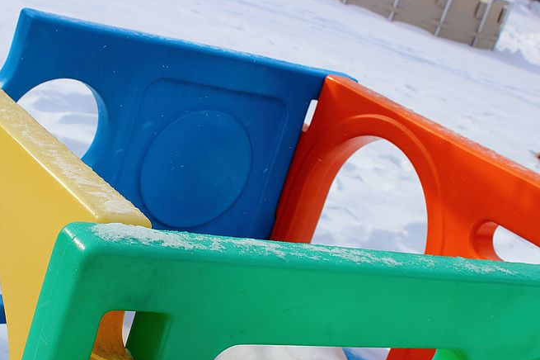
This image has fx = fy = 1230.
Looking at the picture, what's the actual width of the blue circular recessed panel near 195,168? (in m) 0.27
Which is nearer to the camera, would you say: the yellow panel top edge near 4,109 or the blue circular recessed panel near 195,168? yellow panel top edge
